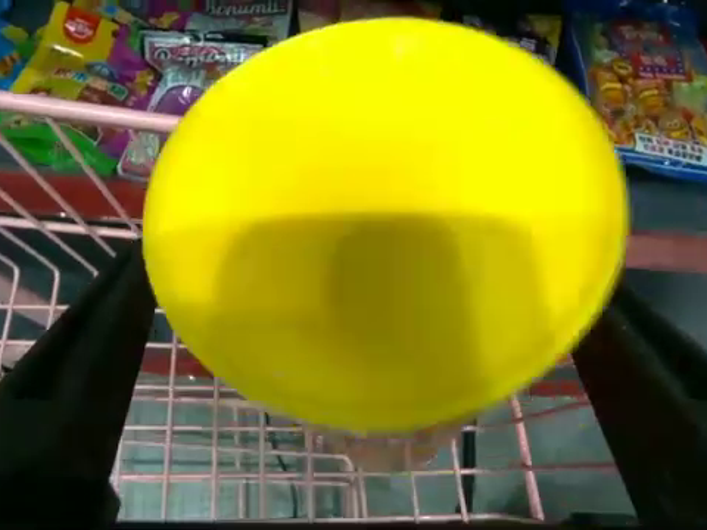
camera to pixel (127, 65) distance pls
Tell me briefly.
Roughly 45.2 cm from the viewpoint.
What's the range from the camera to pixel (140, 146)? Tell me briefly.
41.6 cm or so.
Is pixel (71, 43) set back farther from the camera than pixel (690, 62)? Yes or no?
no
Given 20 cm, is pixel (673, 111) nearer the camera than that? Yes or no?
no
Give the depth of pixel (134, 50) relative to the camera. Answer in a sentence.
I'd say 46.0 cm.
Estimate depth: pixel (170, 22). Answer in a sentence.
It's about 49.5 cm away.
